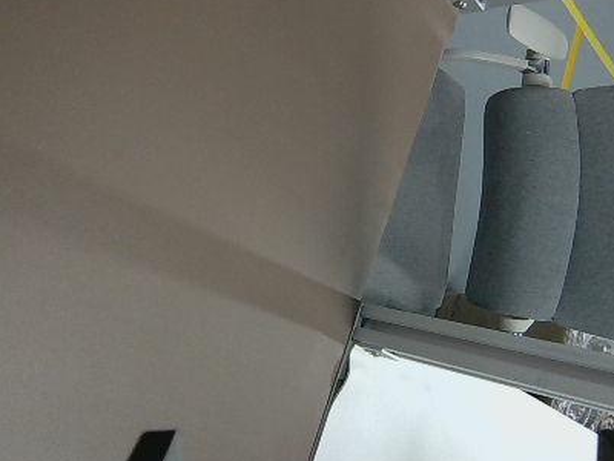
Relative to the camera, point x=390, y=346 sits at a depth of 21 inches.
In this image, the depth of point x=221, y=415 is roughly 18 inches.
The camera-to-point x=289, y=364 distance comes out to 20 inches.
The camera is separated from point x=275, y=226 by 19 inches.
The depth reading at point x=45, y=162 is 14 inches.
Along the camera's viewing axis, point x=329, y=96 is 20 inches out.
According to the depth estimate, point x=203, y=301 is 17 inches from the camera.
